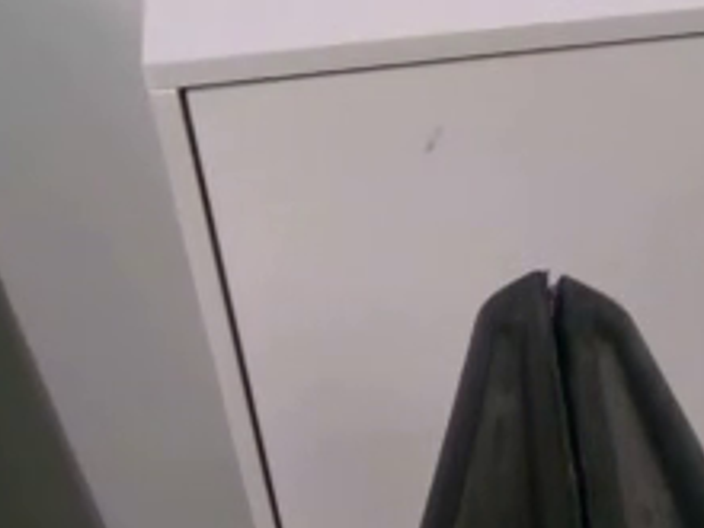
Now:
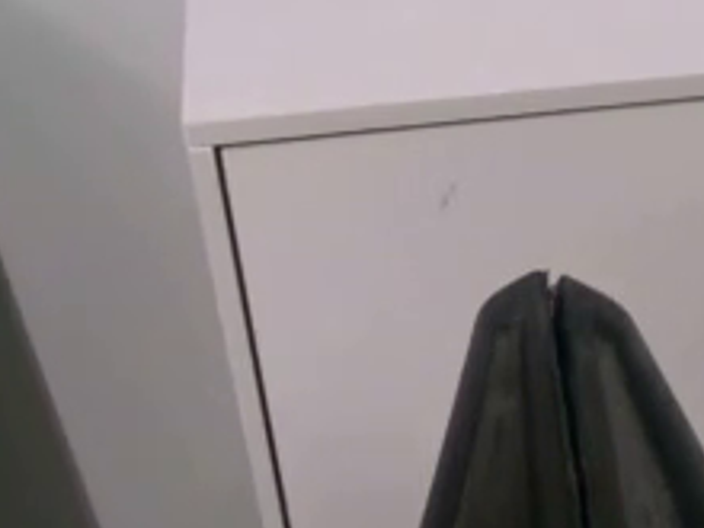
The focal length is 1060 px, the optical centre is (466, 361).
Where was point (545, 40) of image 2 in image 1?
out of view
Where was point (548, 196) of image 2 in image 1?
[541, 140]
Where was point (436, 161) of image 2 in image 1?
[420, 103]
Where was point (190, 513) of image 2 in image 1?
[172, 451]
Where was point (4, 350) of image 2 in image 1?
out of view
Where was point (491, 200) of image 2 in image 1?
[479, 144]
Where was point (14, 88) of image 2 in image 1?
out of view
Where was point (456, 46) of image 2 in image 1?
out of view
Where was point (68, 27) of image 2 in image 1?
out of view
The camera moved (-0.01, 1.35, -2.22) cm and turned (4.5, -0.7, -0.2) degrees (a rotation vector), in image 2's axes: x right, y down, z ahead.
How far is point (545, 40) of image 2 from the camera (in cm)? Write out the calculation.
In image 1: out of view, so can't triangulate
Depth: about 38.1 cm
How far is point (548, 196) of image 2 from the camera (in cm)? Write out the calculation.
In image 1: (541, 140)
Lens distortion: small
With the camera's turn undone = (541, 140) rotated by (-4.5, 0.7, 0.2) degrees = (554, 226)
Parallax in y = 226 - 196 = 30 px
Pixels from centre = 226 - 361 = -135 px
Depth = (focal length * move down - pixels from centre * move ahead) / parallax = (1060 * 1.35 - (-135) * (-2.22)) / 30 = (1431 - 299.7) / 30 = 1131.3 / 30 = 37.7 cm
